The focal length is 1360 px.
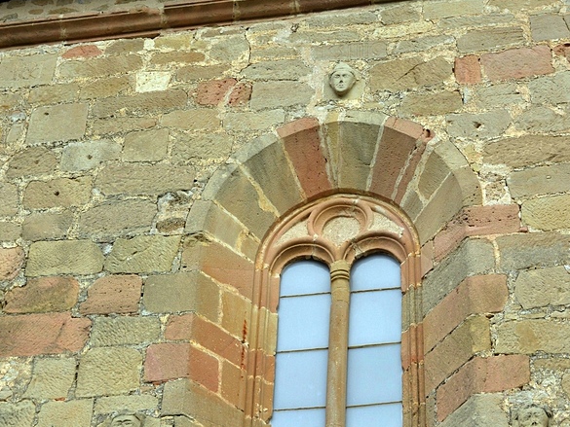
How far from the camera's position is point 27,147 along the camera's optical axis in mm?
7410

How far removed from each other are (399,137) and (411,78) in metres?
0.42

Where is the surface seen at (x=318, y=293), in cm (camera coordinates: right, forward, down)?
(17, 694, 41)

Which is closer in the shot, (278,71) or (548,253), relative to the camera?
(548,253)

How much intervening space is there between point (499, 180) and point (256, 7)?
76.1 inches

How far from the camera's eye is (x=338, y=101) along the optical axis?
728 centimetres

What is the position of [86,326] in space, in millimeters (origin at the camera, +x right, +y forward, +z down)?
(-953, 6509, 542)

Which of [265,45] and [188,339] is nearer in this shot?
[188,339]

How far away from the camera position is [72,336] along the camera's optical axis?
6.49 meters

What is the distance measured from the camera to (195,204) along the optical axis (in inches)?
273

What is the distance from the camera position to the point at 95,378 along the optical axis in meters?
6.31

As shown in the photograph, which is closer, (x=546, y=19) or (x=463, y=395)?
(x=463, y=395)

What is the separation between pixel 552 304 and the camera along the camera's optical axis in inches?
242

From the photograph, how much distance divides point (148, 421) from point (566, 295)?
1987 millimetres

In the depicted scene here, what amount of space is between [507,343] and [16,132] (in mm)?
3053

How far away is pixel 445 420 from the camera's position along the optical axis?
6.08 metres

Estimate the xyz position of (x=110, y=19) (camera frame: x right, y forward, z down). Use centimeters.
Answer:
(-102, 793, -113)

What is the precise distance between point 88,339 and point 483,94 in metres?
2.42

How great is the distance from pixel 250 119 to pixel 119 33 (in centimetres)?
114

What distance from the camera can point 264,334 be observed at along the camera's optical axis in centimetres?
678

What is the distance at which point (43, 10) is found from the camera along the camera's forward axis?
323 inches
